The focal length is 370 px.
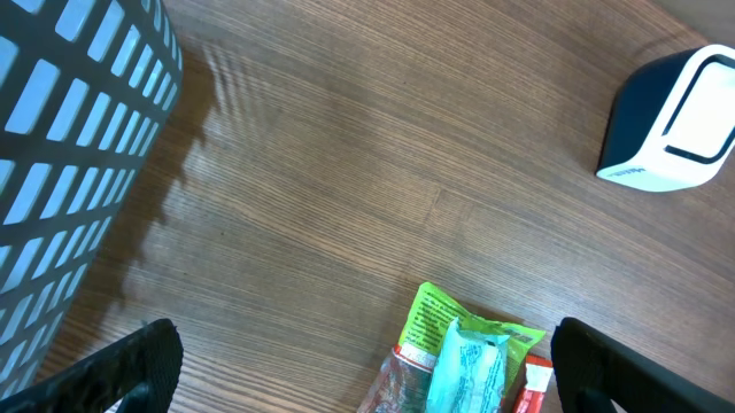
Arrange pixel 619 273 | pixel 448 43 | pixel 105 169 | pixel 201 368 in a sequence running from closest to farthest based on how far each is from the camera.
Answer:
pixel 105 169 → pixel 201 368 → pixel 448 43 → pixel 619 273

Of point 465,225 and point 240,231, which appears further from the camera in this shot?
point 465,225

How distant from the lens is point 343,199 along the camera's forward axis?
339mm

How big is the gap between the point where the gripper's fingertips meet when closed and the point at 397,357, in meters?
0.259

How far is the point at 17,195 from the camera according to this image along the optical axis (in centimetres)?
15.4

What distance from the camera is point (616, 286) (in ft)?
1.312

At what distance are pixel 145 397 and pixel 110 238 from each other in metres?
0.274

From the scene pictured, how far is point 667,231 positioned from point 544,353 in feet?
0.649

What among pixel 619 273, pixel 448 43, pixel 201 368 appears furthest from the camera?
pixel 619 273

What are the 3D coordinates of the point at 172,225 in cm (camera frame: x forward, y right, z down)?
(31.2, -16.5, 1.5)

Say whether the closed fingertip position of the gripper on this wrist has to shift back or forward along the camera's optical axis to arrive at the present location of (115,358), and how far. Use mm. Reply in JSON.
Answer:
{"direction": "back", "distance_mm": 23}

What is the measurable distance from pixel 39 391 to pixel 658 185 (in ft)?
1.515

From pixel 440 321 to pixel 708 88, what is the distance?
11.83 inches

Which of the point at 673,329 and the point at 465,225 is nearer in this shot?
the point at 465,225

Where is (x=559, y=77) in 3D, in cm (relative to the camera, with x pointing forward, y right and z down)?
(37.7, 19.4, -13.3)

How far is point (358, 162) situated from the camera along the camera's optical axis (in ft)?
1.116

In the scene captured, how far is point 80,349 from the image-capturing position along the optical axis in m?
0.302

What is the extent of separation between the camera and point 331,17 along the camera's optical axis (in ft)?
1.080

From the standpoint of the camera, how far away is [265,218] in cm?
32.6

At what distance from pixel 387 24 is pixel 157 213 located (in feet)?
0.856

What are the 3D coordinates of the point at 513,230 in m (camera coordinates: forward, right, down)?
(0.373, 0.145, 0.023)

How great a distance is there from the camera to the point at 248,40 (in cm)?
31.7

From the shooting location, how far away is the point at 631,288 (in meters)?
0.404

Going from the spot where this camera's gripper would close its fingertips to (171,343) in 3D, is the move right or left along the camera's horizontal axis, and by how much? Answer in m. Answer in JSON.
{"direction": "left", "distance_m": 0.048}

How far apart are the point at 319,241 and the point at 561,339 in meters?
0.261

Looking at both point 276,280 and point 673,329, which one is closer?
point 276,280

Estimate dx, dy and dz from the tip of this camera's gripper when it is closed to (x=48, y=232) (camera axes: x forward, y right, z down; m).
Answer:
(0.101, -0.170, -0.020)
